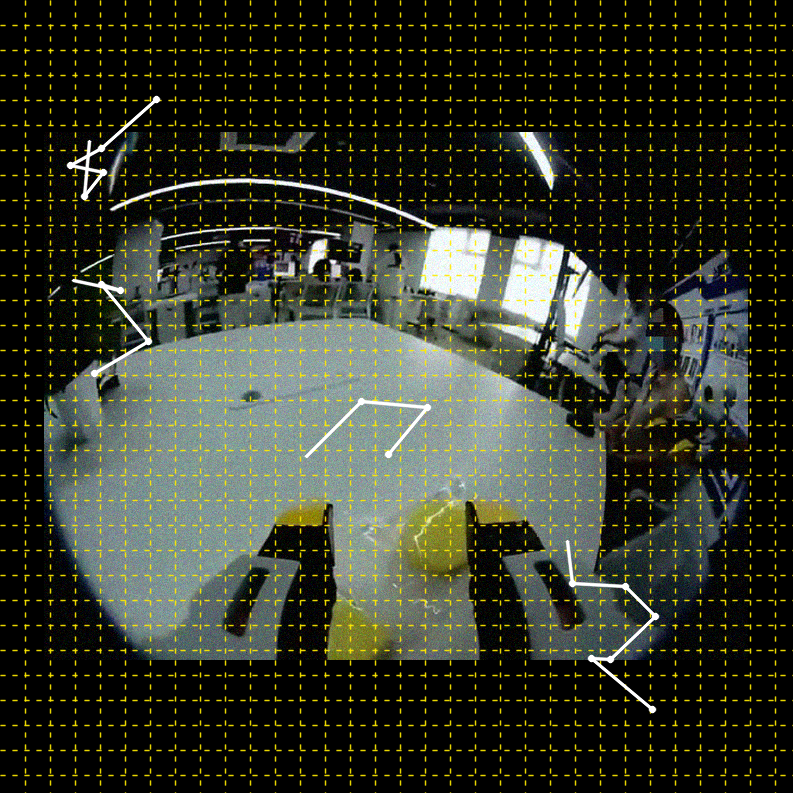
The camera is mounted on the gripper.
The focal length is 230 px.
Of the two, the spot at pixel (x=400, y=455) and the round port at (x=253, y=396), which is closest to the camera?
The spot at pixel (x=400, y=455)

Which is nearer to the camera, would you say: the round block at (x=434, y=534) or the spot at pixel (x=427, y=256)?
The round block at (x=434, y=534)

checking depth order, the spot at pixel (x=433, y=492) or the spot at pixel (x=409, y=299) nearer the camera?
The spot at pixel (x=433, y=492)

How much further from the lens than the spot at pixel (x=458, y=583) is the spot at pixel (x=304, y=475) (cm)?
9.2 centimetres

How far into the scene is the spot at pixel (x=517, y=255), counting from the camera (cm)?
374.1 centimetres

